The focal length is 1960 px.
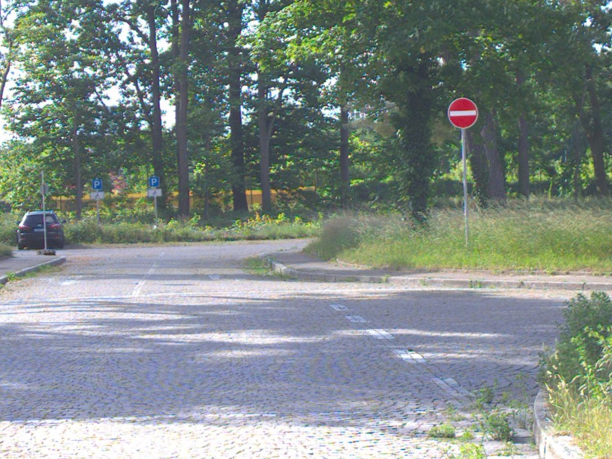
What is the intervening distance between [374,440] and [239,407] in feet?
6.65

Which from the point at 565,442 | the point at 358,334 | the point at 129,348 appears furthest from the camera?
the point at 358,334

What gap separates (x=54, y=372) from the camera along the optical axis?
17.4 meters

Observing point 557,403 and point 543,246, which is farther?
point 543,246

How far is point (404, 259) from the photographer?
4083 cm

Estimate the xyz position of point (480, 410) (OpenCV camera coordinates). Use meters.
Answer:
(1.24, 1.28, 14.05)

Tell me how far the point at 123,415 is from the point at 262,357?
4930mm

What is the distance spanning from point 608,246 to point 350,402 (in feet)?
69.5

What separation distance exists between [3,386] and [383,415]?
13.4ft

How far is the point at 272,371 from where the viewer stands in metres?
17.2

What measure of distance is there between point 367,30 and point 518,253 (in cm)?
818

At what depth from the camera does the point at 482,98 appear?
43.8 meters

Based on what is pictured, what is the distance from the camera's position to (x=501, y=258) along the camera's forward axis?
3734 cm

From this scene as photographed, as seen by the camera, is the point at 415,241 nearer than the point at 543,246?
No

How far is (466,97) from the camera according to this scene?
126 ft

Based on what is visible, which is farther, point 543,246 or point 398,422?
point 543,246

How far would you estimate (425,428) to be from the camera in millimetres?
13000

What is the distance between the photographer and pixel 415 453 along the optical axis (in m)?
11.9

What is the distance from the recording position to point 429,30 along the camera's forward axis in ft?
132

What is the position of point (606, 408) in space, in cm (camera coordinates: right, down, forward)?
(169, 100, 1109)

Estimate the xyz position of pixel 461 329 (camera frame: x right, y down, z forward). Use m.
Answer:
(1.74, 1.12, 22.09)

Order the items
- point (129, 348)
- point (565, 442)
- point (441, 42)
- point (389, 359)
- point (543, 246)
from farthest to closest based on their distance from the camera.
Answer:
point (441, 42) > point (543, 246) > point (129, 348) > point (389, 359) > point (565, 442)

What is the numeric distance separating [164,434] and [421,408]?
217 centimetres
